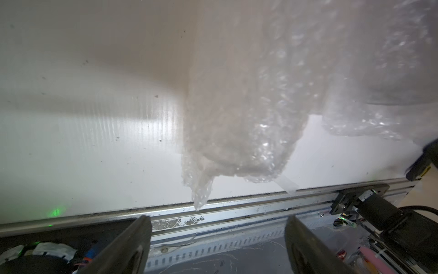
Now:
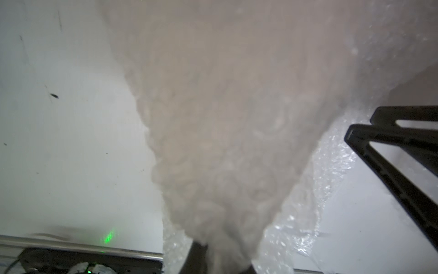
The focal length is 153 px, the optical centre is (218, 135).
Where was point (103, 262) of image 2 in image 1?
[51, 239]
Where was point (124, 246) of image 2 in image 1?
[81, 211]
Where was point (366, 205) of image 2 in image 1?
[335, 95]
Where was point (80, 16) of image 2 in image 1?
out of view
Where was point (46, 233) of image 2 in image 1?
out of view
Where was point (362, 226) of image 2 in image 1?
[333, 122]
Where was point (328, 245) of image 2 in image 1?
[308, 153]
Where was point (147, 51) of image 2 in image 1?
out of view
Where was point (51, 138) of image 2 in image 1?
out of view
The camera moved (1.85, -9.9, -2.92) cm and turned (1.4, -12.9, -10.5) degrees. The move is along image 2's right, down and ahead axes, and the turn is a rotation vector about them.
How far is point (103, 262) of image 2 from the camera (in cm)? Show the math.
In image 1: (51, 239)
Lens distortion: small, but non-square pixels can throw off triangulation
Depth ≈ 22.6 cm
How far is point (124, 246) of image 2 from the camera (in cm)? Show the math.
In image 1: (81, 211)
Lens distortion: small, but non-square pixels can throw off triangulation
Depth ≈ 23.2 cm
